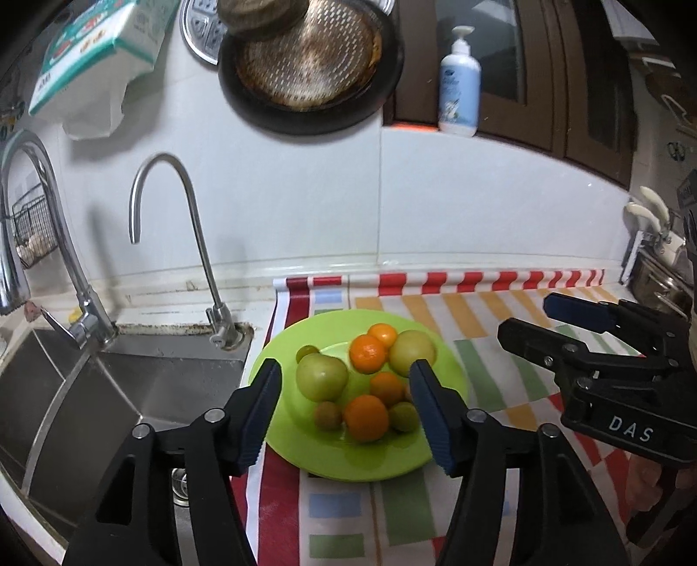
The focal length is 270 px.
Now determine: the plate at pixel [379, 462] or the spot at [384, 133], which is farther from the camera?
the spot at [384, 133]
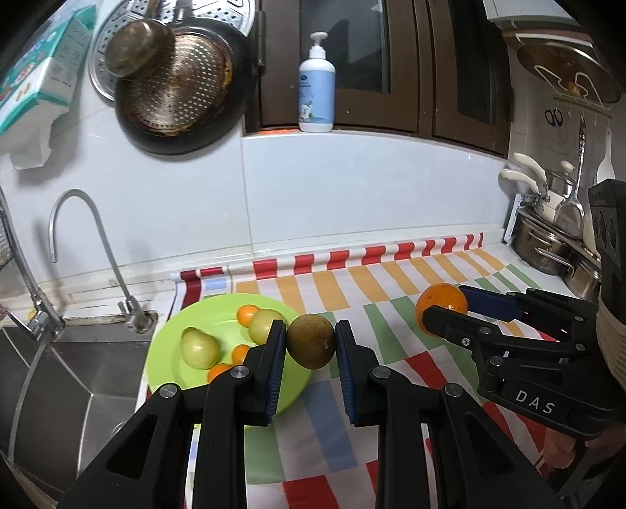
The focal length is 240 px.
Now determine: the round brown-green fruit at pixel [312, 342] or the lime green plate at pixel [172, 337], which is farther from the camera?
the lime green plate
